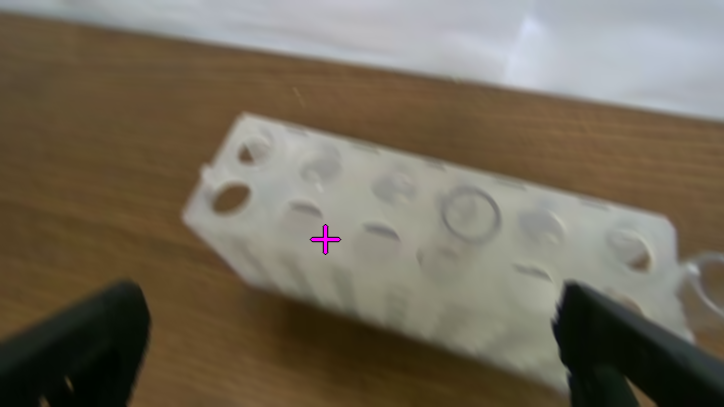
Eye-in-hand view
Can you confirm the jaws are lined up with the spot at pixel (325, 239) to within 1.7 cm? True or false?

false

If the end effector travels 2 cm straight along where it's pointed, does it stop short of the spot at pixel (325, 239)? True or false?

true

